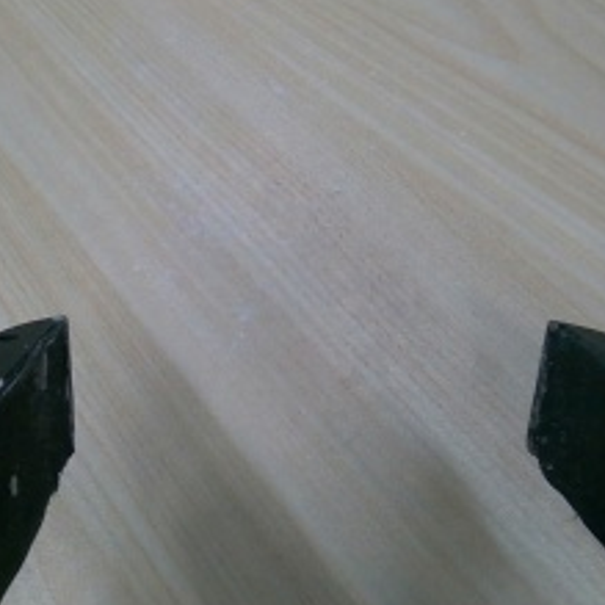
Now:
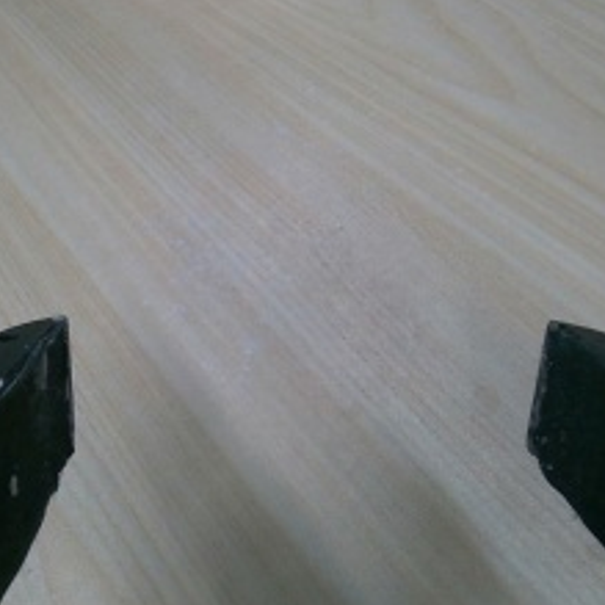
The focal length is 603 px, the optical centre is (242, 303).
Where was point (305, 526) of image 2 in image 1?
[302, 496]
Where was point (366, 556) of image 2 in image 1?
[364, 526]
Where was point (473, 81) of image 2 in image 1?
[477, 40]
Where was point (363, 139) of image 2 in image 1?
[363, 99]
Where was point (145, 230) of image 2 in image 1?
[135, 193]
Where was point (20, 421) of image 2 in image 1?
on the gripper
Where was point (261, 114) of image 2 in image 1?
[256, 73]
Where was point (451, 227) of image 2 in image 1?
[453, 191]
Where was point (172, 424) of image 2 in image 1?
[165, 392]
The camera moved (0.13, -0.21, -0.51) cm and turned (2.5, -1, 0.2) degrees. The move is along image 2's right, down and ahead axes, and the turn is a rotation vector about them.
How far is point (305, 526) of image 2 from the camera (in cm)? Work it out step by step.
Match in image 1: (302, 496)
Lens distortion: small
Without the rotation = (302, 496) rotated by (-2.5, 1, -0.2) degrees = (314, 526)
Disparity in x = 314 - 305 = 9 px, too small to triangulate
Depth ~ 12.8 cm
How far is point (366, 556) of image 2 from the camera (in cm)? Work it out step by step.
Match in image 1: (364, 526)
Lens distortion: small
Without the rotation = (364, 526) rotated by (-2.5, 1, -0.2) degrees = (378, 557)
Disparity in x = 378 - 366 = 12 px
Pixels from centre = 378 - 242 = 136 px
Depth = (focal length * move right - pixels from centre * move ahead) / disparity = (603 * 0.13 - 136 * (-0.51)) / 12 = (78.39 - (-69.36)) / 12 = 147.75 / 12 = 12.3 cm
